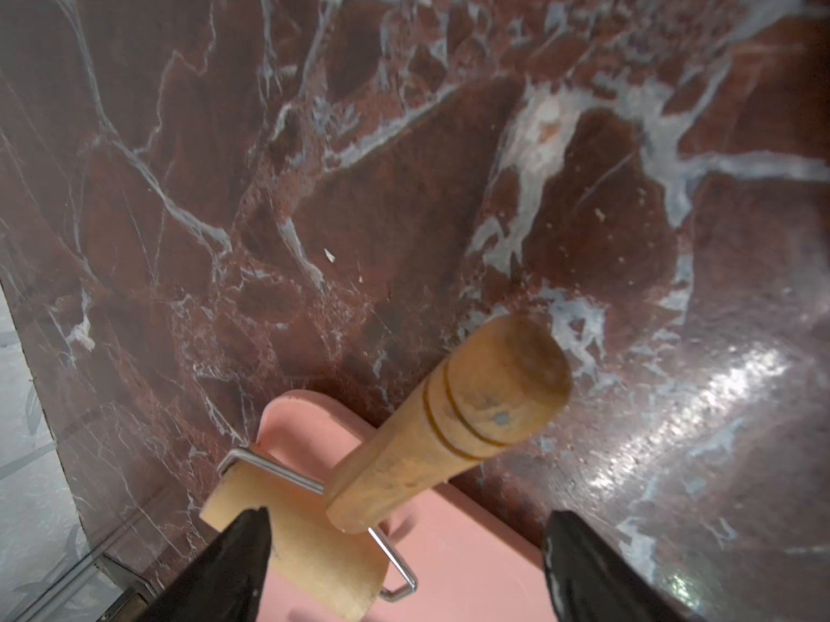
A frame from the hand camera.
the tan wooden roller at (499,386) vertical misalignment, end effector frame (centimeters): up: 3.5
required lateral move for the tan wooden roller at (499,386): right
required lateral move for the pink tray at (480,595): right
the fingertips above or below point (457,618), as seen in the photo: above
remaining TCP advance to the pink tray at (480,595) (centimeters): 5.2
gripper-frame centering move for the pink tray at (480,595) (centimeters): right: 4.0; down: 12.7
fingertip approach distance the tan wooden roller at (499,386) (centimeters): 0.9
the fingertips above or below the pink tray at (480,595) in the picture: above
